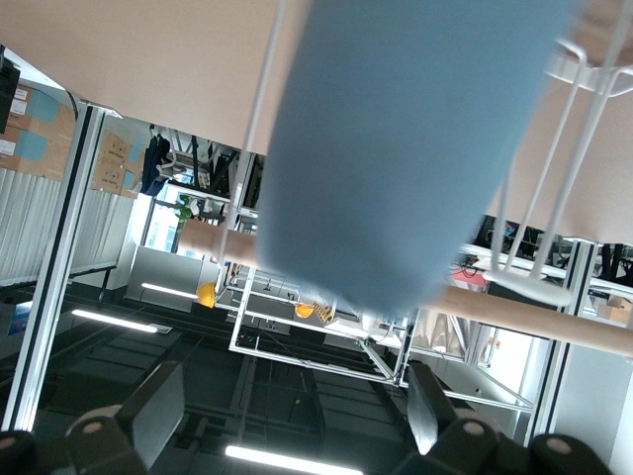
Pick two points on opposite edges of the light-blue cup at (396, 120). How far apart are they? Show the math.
Physical span ≈ 7.5 cm
Endpoints: (290, 73), (506, 170)
Apparent span = sqrt((506 - 290)^2 + (170 - 73)^2) = 237 px
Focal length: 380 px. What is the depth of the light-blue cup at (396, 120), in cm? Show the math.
Depth = focal length * physical span / apparent span = 380 * 7.5 / 237 = 12.0 cm
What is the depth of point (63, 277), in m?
0.774
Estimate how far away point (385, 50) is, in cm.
11.4
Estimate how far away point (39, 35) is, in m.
0.465
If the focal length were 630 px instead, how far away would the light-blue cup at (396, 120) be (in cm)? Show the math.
Depth = focal length * physical span / apparent span = 630 * 7.5 / 237 = 19.9 cm
